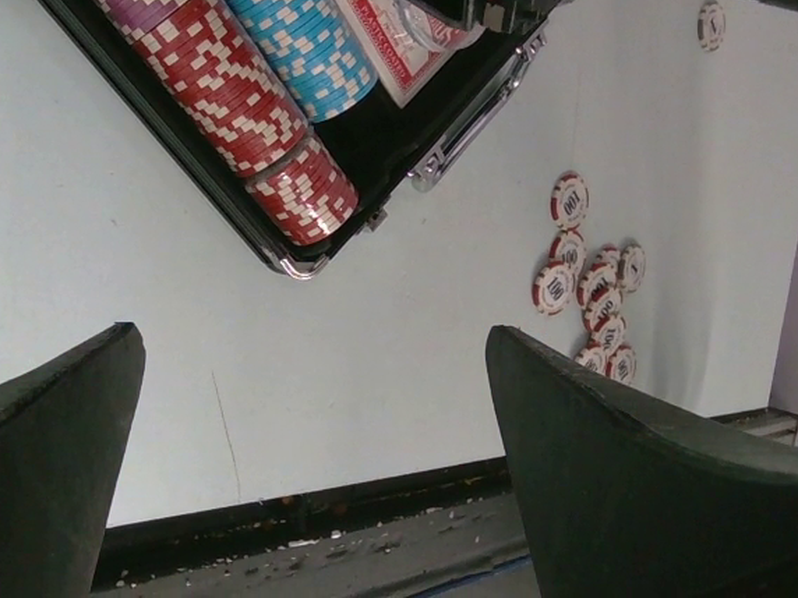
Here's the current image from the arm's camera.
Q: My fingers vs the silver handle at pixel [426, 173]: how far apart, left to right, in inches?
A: right by 2.3 inches
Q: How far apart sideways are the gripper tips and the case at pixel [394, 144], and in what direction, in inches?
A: right by 1.6 inches
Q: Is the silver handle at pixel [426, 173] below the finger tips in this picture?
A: no
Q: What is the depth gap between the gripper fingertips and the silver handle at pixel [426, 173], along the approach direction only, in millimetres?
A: ~155 millimetres
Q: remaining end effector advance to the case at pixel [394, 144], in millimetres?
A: ~152 millimetres
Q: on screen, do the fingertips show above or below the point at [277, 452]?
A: above
